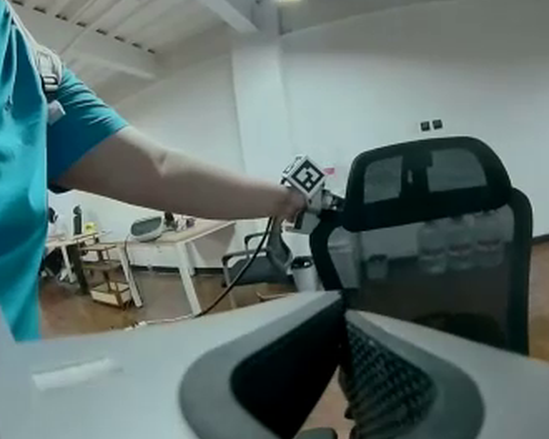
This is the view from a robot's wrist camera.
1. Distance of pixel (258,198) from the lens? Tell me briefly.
51.6 centimeters, roughly.
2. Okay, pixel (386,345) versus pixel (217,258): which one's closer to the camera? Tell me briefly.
That would be pixel (386,345).
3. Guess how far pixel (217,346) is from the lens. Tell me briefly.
Approximately 7.5 centimeters.
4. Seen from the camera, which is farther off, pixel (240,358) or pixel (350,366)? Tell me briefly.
Looks like pixel (350,366).
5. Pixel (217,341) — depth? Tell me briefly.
That's 7.8 centimeters.
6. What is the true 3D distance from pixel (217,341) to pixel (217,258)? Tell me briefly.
The distance is about 349.7 centimeters.
